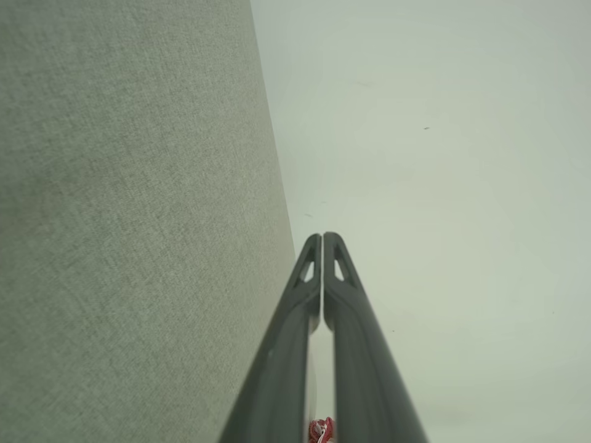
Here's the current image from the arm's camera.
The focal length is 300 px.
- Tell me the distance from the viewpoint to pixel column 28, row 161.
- The depth is 0.140 metres.
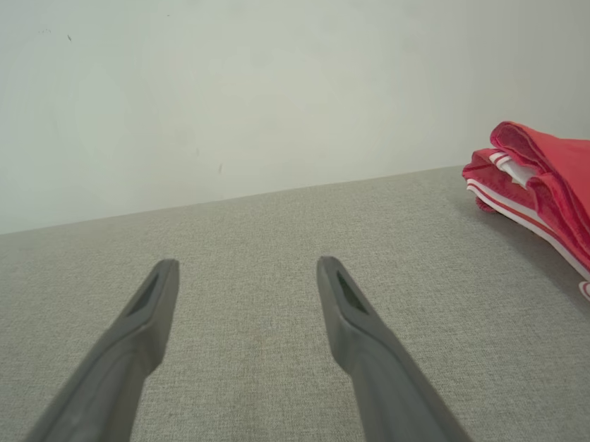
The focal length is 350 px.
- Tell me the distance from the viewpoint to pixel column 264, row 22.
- The depth is 0.542 metres.
